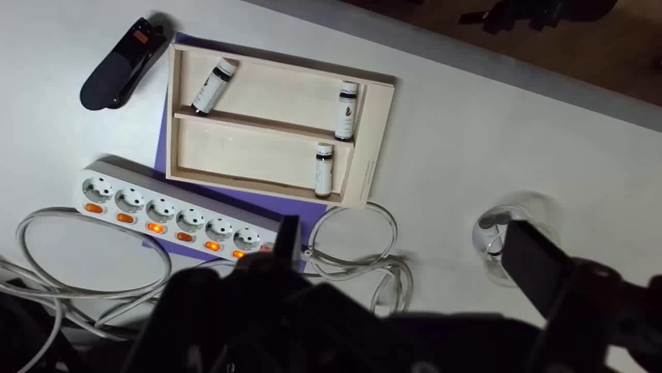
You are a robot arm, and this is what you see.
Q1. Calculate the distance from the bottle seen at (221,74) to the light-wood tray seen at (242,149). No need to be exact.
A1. Around 11 centimetres

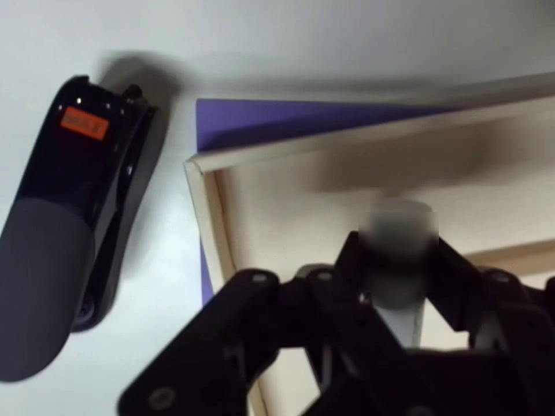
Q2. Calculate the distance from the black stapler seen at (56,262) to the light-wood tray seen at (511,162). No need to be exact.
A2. Around 21 centimetres

